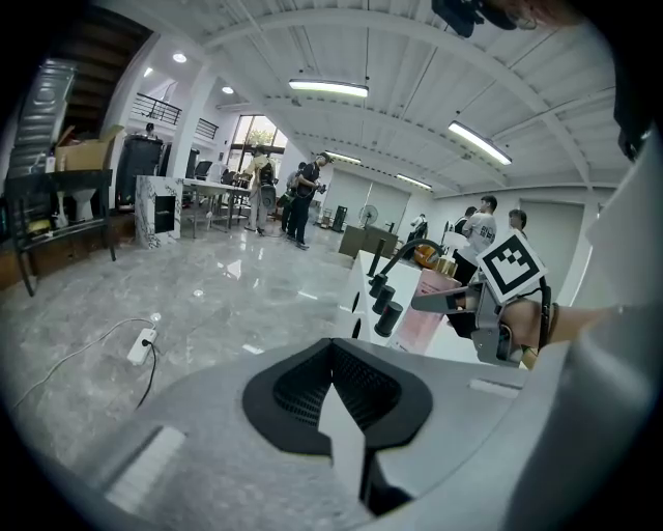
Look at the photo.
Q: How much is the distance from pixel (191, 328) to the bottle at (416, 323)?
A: Approx. 3.8 feet
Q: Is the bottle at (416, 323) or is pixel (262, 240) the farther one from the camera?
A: Pixel (262, 240)
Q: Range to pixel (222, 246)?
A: Approx. 6.2 feet
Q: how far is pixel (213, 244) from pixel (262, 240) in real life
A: Approx. 2.9 feet
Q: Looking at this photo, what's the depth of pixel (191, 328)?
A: Approx. 2.4 feet
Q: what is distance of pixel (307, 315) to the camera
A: Approx. 4.0 feet
